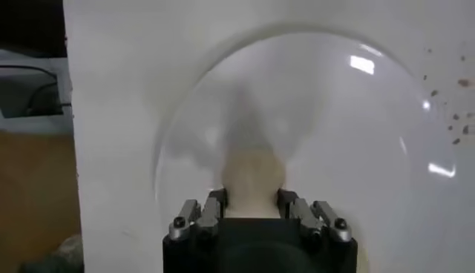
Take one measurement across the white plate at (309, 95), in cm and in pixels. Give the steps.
True size ≈ 30.2 cm
Edges: (174, 117), (455, 173)
Size in pixels = √((455 - 174)² + (173 - 117)²) = 287 px
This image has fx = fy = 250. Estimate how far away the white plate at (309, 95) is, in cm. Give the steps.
Distance from the camera = focal length · true size / size in pixels = 250 · 30.2 / 287 = 26.3 cm
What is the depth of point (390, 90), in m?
0.261
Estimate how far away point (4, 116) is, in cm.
72.6
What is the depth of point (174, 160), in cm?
23.8
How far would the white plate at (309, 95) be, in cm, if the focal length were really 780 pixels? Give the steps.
Distance from the camera = focal length · true size / size in pixels = 780 · 30.2 / 287 = 82.1 cm
